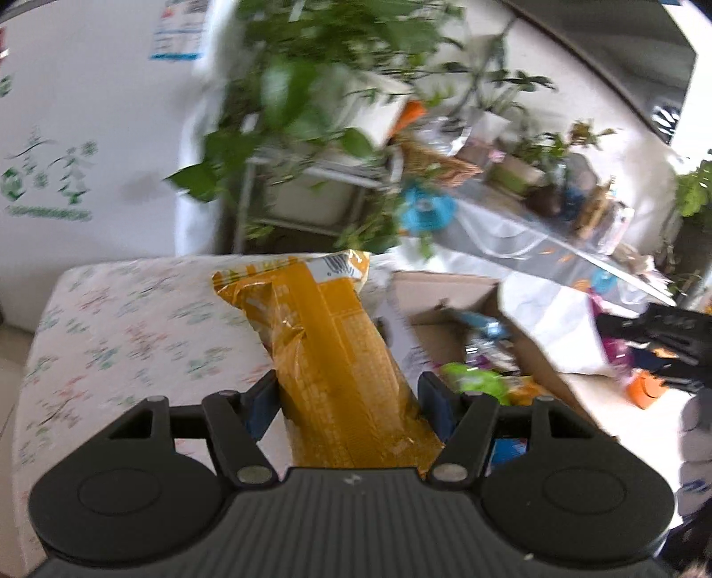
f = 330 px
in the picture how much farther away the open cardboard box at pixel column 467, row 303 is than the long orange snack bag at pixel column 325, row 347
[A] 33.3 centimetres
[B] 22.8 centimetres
A
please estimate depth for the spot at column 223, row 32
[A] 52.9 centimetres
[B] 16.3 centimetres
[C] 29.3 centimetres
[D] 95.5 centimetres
C
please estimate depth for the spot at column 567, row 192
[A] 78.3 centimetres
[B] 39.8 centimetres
A
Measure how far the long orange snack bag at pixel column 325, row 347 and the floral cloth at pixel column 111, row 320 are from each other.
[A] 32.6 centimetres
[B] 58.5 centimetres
A
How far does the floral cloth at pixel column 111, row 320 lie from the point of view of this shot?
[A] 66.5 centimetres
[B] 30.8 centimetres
B
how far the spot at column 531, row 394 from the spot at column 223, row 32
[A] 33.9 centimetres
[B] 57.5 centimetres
B
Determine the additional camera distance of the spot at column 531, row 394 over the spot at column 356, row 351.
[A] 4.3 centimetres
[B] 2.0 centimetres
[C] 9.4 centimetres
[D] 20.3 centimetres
D
